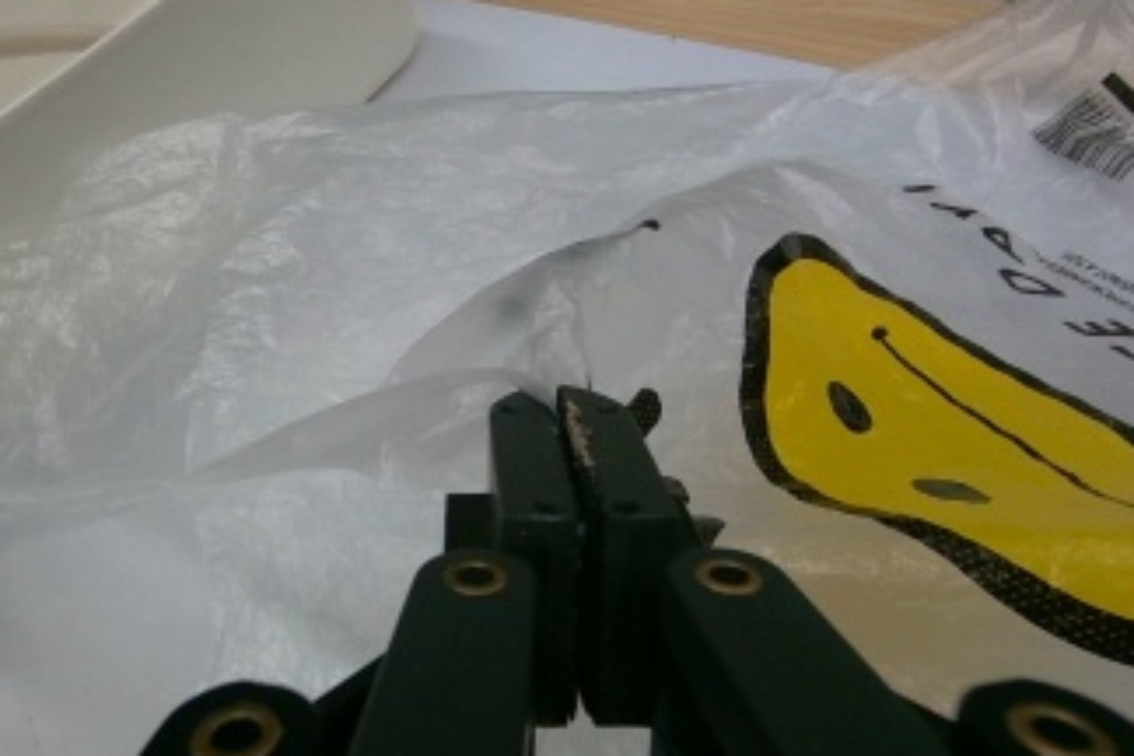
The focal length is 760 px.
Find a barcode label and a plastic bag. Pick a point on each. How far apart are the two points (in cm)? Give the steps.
Barcode label: at (1083, 134), depth ≈ 24.2 cm
Plastic bag: at (946, 208), depth ≈ 24.2 cm
Gap in the image plane ≈ 5.0 cm
Depth gap = 24.2 − 24.2 = 0.0 cm
Total distance = √(gap in the image plane² + depth gap²) = √(5.0² + 0.0²) = 5.0 cm
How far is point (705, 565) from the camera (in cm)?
7.0
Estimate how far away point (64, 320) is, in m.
0.23
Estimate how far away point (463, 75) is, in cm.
33.2
